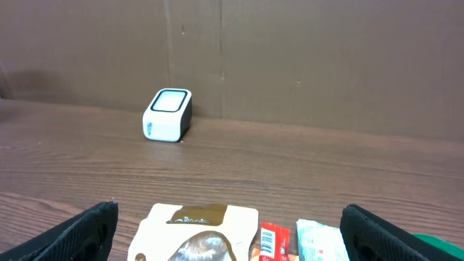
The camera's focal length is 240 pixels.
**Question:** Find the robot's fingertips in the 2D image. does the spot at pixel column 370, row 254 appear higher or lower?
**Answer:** Lower

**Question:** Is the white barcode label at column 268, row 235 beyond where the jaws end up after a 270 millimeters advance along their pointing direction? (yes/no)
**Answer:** No

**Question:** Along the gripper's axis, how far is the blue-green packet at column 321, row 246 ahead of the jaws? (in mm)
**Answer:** 114 millimeters

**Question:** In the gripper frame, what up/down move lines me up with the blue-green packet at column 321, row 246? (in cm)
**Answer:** 15.7 centimeters down

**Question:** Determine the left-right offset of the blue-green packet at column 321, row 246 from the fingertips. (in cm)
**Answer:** 10.3 centimeters right

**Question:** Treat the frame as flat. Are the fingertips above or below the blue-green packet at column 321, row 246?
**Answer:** Above

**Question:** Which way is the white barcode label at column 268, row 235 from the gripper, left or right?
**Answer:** Right

